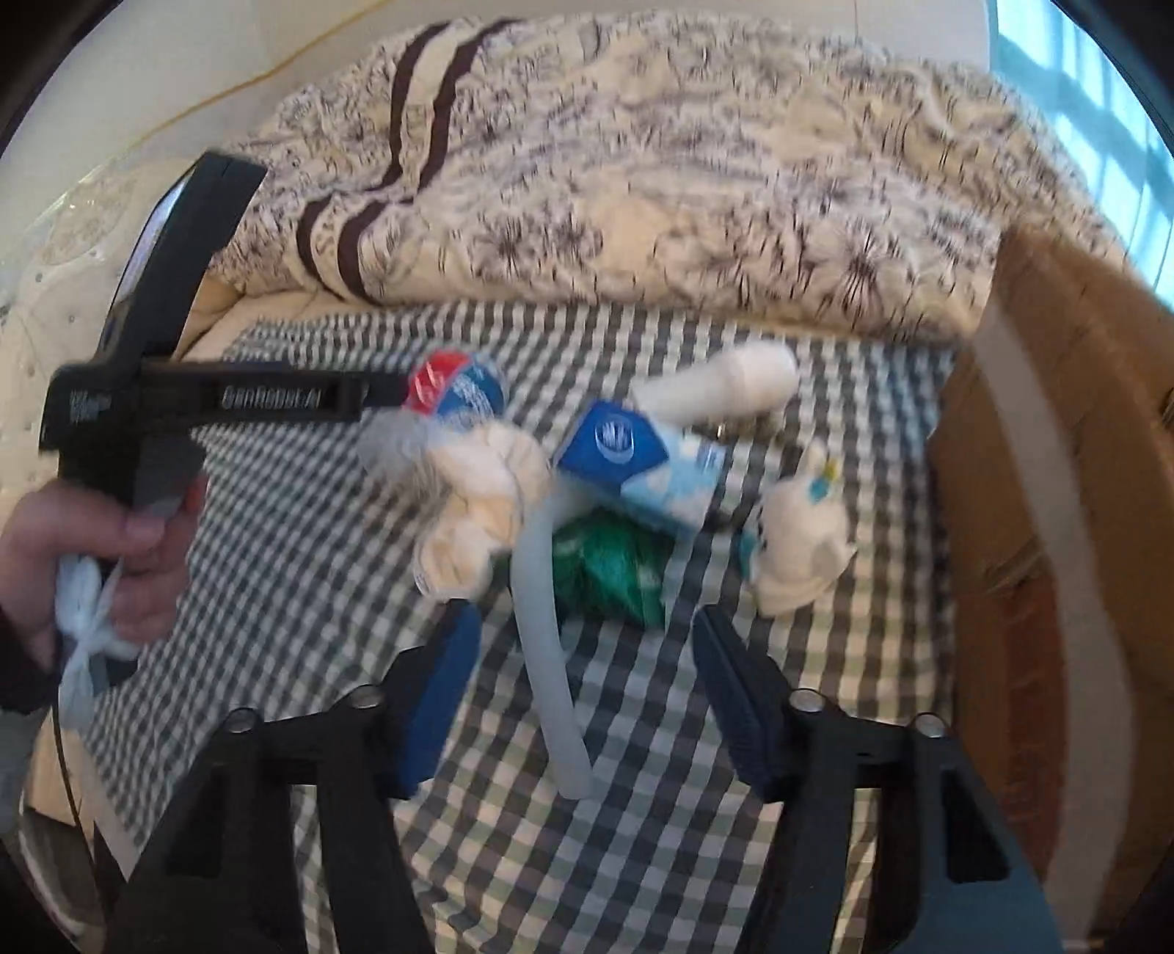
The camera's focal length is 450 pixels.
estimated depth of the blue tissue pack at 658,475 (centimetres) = 20
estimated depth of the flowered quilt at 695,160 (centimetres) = 31
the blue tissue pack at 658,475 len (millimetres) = 72
